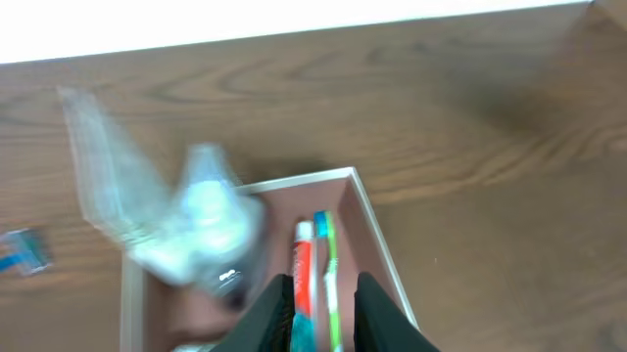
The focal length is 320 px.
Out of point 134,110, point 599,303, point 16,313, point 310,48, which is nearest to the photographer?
point 16,313

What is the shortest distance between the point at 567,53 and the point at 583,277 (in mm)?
429

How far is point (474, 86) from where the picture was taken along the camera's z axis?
0.500m

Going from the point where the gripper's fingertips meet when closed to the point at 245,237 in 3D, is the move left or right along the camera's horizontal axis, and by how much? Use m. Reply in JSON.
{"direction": "left", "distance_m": 0.048}

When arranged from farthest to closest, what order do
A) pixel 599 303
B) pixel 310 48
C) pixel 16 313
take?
pixel 310 48 → pixel 599 303 → pixel 16 313

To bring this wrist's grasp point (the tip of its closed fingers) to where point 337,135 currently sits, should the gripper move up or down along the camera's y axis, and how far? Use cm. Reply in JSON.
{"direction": "up", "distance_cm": 8.9}

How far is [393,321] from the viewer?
0.211 ft

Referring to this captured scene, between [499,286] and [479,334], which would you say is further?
[499,286]

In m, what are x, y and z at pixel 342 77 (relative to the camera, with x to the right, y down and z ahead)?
(0.040, -0.152, 0.486)

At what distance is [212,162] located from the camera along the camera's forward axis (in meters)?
0.195

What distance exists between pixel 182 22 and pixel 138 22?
0.060 metres

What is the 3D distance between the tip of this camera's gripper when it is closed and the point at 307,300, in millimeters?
223

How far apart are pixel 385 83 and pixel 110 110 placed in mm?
390

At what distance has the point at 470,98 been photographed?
0.484 metres

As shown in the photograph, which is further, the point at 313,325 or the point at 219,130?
the point at 219,130

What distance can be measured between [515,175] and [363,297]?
42.3 centimetres

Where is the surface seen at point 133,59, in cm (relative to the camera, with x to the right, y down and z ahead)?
(-27.3, -17.7, 47.2)

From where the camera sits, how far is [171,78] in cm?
45.7

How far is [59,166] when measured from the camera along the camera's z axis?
0.370 m

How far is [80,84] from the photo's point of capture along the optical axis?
17.23 inches

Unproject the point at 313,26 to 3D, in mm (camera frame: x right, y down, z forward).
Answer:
(-5, -257, 541)

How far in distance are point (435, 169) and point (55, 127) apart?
487 mm

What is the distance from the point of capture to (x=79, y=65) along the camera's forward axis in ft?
1.501

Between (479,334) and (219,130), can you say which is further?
(219,130)

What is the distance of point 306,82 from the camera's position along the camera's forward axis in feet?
1.557

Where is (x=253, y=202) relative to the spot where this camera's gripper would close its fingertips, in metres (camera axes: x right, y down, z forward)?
(-0.049, -0.013, 0.161)

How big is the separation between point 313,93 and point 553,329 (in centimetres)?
39.6
